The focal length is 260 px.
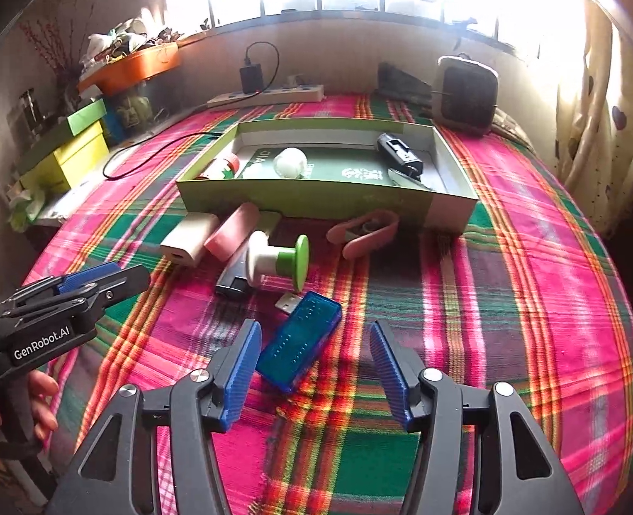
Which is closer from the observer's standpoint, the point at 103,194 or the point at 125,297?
the point at 125,297

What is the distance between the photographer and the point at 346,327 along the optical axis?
0.138 metres

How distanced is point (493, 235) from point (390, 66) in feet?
1.531

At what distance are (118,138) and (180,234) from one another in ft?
1.869

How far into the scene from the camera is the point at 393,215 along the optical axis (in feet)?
0.566

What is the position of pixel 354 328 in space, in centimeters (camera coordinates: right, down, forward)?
(2.1, 3.9, 13.7)

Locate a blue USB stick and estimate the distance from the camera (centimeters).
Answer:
(300,344), 11.8 centimeters

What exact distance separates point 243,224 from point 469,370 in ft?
0.562

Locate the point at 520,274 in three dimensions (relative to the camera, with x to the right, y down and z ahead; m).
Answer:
(0.160, 0.013, 0.152)

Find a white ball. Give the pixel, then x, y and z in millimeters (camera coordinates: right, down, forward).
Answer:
[290,162], at (-23, -86, 219)

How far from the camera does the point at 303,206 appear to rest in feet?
0.618

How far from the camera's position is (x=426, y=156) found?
0.866 feet

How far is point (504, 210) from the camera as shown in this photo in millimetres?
204

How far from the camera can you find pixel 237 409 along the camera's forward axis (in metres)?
0.072

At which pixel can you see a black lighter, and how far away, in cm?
(232, 284), 14.9 cm

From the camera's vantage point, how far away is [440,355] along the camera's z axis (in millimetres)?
121

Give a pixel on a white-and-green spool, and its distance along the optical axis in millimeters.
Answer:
(276, 261), 142 millimeters

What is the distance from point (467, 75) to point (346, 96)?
0.275 metres

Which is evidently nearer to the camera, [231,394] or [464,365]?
[231,394]

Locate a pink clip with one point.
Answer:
(367, 232)

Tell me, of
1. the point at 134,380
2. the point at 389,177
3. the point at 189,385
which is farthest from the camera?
the point at 389,177

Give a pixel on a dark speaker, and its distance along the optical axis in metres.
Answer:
(466,95), 0.300 metres

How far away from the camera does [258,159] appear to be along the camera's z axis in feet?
0.884
